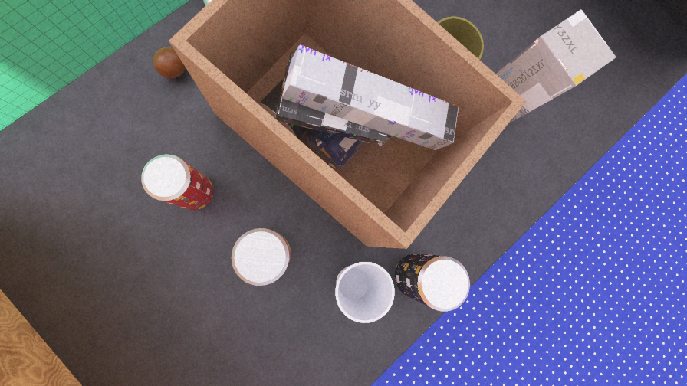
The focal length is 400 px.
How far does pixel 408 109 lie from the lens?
42.5cm

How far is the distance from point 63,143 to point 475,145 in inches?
21.87

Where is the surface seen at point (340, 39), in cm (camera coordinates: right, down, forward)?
(-0.5, -21.7, 55.8)

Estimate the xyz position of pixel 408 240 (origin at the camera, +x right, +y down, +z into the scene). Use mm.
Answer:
(62, 45, 377)

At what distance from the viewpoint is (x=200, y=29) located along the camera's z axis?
0.383 metres

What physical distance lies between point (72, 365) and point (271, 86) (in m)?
0.472

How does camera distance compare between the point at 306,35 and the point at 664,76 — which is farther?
the point at 664,76

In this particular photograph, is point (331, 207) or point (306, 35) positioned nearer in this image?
point (331, 207)

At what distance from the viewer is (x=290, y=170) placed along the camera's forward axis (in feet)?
1.652

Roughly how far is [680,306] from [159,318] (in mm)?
2008

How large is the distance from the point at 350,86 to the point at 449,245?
32.0 cm

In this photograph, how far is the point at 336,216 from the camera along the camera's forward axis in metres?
0.552

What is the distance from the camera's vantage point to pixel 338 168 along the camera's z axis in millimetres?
599

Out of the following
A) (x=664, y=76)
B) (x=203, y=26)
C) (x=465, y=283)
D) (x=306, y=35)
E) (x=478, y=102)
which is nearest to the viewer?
(x=203, y=26)

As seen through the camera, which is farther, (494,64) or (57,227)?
(494,64)

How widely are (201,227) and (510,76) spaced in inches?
18.79

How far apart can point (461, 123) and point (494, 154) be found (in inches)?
6.15

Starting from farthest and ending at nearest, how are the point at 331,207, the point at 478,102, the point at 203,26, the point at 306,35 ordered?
1. the point at 306,35
2. the point at 331,207
3. the point at 478,102
4. the point at 203,26

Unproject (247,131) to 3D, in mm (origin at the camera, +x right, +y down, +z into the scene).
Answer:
(-121, -77, 496)

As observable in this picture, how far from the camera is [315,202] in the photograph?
592 millimetres

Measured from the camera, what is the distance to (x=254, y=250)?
0.455m

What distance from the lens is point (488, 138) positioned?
400mm

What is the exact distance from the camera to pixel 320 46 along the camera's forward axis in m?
0.620
